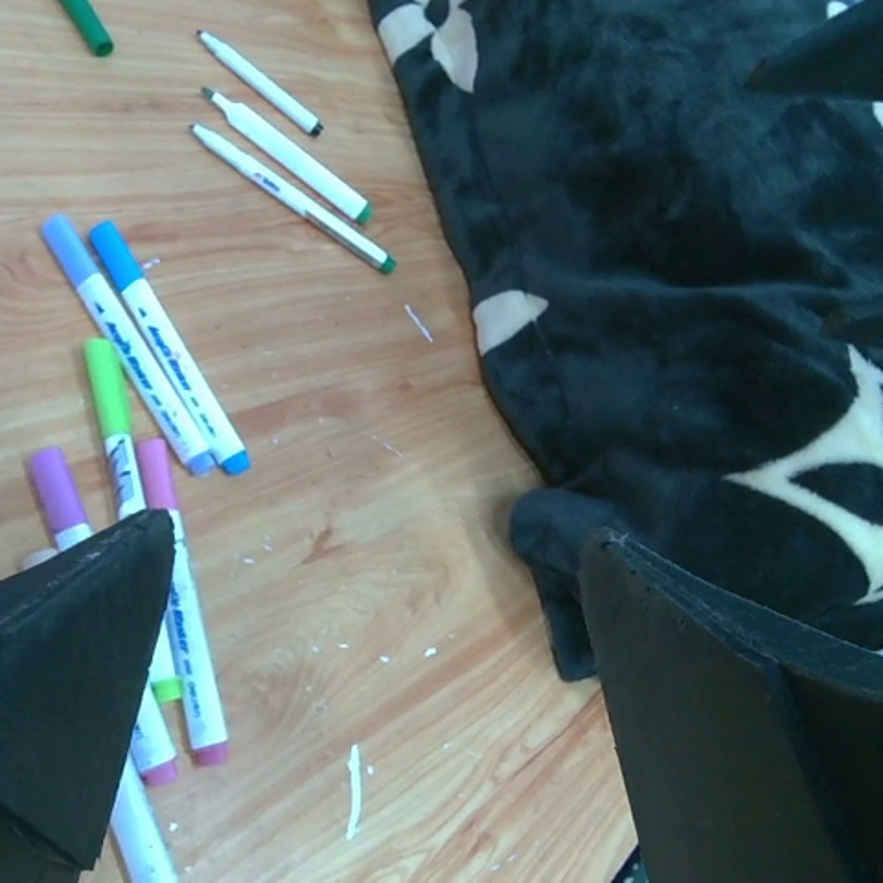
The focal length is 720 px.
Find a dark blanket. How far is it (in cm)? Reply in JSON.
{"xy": [663, 229], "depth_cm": 36.3}
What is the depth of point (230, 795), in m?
0.255
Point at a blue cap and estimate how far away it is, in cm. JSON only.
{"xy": [114, 252], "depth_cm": 30.7}
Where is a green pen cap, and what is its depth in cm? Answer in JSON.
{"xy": [105, 376], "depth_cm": 28.0}
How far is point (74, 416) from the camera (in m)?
0.277
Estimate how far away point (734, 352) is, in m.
0.331
